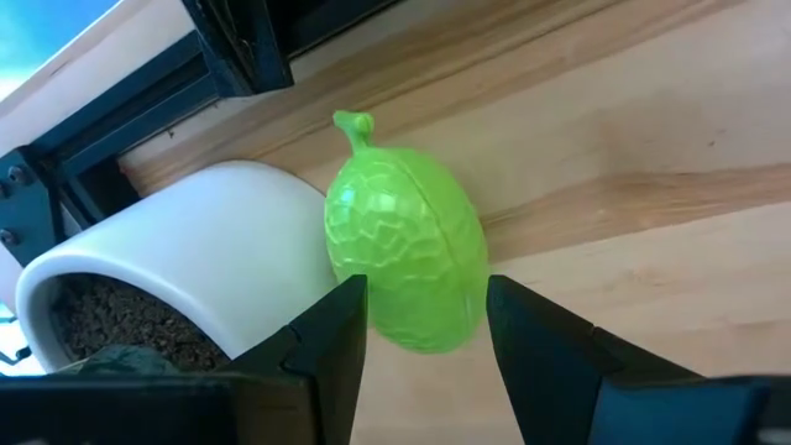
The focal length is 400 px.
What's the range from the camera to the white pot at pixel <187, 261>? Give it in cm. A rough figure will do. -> 11 centimetres from the camera.
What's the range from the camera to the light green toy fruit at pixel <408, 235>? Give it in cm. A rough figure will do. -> 11 centimetres from the camera.
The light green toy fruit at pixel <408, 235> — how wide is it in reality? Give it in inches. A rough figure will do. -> Around 2 inches, I'd say.
